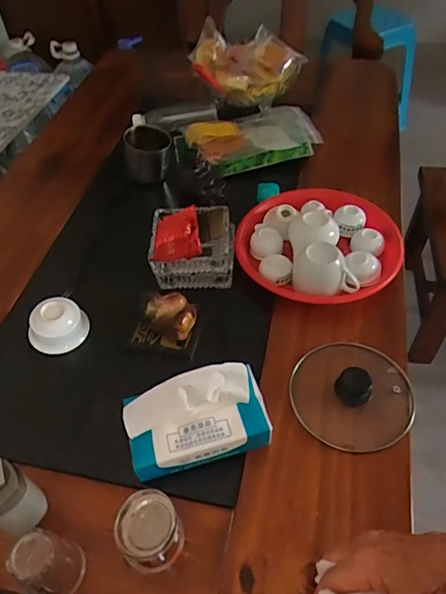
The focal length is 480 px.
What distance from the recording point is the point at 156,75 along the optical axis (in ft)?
3.983

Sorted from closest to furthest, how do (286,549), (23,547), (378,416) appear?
(23,547), (286,549), (378,416)

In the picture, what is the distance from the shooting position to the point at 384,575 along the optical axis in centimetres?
35.2

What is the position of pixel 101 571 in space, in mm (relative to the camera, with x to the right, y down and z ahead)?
(-126, 284, 492)

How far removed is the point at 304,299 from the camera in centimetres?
66.7

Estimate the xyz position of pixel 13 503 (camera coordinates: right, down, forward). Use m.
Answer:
(-0.211, 0.208, 0.479)

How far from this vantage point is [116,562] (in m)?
0.495

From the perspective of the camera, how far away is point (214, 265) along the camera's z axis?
2.300ft

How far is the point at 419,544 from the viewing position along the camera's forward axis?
1.177ft

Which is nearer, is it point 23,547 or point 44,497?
point 23,547

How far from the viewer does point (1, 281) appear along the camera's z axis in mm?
755

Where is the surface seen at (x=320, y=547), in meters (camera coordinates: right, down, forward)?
(0.102, 0.260, 0.493)

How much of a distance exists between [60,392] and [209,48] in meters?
0.761

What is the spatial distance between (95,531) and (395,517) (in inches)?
12.76

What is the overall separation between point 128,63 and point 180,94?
0.140 m

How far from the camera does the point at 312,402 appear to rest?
0.584m

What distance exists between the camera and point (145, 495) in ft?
1.570

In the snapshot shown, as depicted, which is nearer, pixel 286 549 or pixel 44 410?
pixel 286 549

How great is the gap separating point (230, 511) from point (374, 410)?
213 mm

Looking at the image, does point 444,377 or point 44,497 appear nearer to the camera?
point 44,497

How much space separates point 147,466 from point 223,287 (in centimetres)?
29.8

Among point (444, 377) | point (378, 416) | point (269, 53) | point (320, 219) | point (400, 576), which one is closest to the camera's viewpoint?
point (400, 576)

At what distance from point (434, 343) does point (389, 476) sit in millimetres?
948
